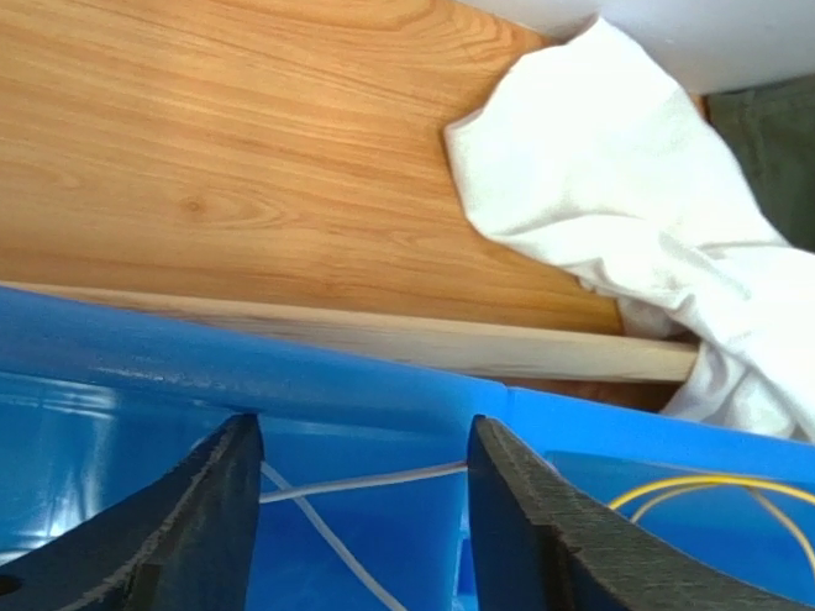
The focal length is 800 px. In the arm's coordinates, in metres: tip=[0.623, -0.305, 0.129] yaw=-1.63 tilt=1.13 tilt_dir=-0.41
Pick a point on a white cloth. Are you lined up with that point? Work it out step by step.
White cloth: at (660, 237)
Where the gripper would land if lowered straight down: (361, 439)
Gap right in the picture ≈ 0.181 m
Gap up in the picture ≈ 0.081 m
Picture right, in the arm's axes = (cos(yaw), sin(yaw)) = (cos(-1.63), sin(-1.63)) = (-0.059, -0.998)
Picture up, in the arm's axes = (-sin(yaw), cos(yaw)) = (0.998, -0.059)
Move = gap right × picture right + gap up × picture up = 0.181 × (-0.059, -0.998) + 0.081 × (0.998, -0.059) = (0.070, -0.185) m
New position = tip + move = (0.623, -0.305) + (0.070, -0.185) = (0.693, -0.490) m
Distance to move = √(0.070² + (-0.185)²) = 0.198 m
Lined up (within 0.02 m)? 0.198 ≥ 0.02, so no
